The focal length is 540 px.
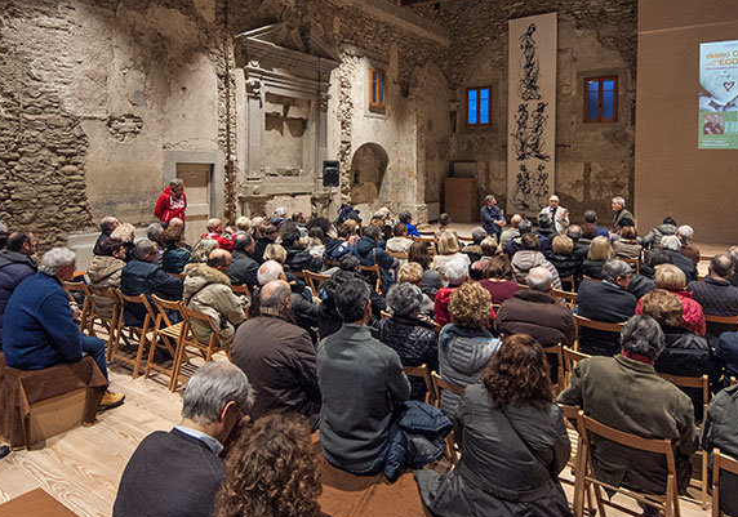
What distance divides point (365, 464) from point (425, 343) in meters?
0.81

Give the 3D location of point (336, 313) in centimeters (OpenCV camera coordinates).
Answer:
(-21, 35, 344)

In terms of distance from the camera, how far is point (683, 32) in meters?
1.74

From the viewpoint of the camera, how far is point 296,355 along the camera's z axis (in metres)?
2.62

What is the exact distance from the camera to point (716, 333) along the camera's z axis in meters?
3.70

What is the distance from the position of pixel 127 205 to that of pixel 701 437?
714cm

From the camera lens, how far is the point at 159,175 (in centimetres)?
785

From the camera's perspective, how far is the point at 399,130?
13015 mm

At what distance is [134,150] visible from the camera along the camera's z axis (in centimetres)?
751

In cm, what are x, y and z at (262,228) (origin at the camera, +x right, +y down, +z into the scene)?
(-106, -30, 542)

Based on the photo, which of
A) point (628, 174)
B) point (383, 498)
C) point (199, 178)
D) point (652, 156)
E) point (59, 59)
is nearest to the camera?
point (383, 498)

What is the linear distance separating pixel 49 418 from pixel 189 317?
1.02 m

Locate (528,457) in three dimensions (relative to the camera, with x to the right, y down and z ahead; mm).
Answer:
(532, 660, 1790)

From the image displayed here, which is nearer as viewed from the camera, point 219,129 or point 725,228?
point 725,228

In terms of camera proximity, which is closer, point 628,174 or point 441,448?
point 441,448

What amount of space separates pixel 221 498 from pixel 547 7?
14117 millimetres

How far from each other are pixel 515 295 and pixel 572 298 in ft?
4.67

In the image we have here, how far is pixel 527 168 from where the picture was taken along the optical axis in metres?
13.3

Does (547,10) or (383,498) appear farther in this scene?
(547,10)

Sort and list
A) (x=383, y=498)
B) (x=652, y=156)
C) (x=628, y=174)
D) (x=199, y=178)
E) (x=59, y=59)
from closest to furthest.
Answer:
(x=383, y=498) < (x=652, y=156) < (x=59, y=59) < (x=199, y=178) < (x=628, y=174)

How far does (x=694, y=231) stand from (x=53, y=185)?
6959 mm

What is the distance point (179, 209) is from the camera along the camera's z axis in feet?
24.7

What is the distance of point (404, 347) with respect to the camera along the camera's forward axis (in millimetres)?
2878
